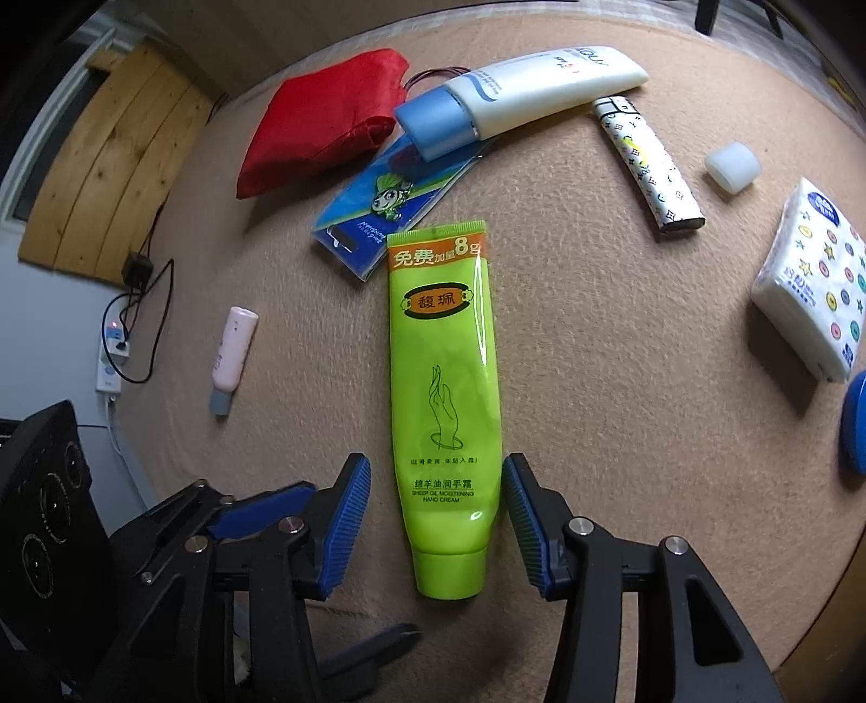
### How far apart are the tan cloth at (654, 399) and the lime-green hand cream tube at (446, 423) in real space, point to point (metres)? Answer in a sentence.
As the crow flies, the tan cloth at (654, 399) to the lime-green hand cream tube at (446, 423) is 0.079m.

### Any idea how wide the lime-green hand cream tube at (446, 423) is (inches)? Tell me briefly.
The lime-green hand cream tube at (446, 423) is roughly 1.7in across.

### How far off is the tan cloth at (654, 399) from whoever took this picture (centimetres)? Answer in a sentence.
The estimated depth of the tan cloth at (654, 399) from the camera is 10.4cm.

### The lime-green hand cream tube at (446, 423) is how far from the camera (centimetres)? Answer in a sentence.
Along the camera's viewing axis, the lime-green hand cream tube at (446, 423) is 12.2cm out.

